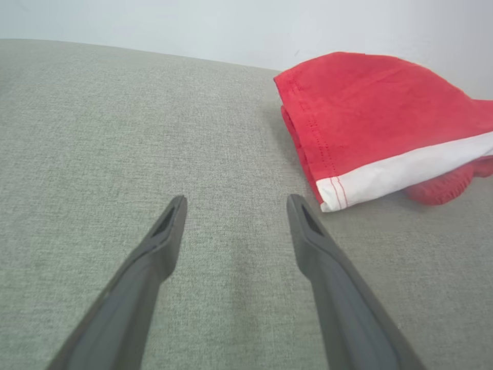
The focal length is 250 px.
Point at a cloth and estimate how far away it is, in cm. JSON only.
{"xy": [390, 129], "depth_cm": 19.2}
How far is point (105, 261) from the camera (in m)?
0.144
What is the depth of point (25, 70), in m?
0.263
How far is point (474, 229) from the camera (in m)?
0.216
